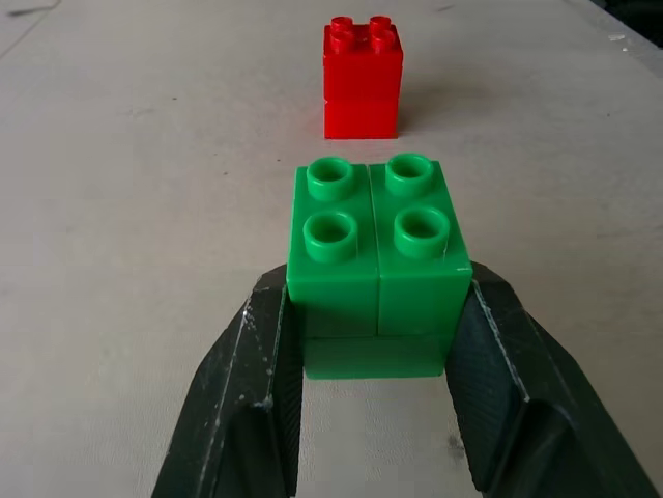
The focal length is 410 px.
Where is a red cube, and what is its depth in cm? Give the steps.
Position in the image: (361, 76)
Edges: (363, 24), (363, 138)
Span in the image = 138 − 24 = 114 px
Actual span ≈ 4.9 cm
Depth = focal length × actual span ÷ span in the image = 410 × 4.9 ÷ 114 = 17.6 cm
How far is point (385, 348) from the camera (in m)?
0.084
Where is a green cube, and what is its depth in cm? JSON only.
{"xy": [374, 255], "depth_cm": 7.4}
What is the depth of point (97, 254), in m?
0.144
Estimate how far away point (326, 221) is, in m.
0.078
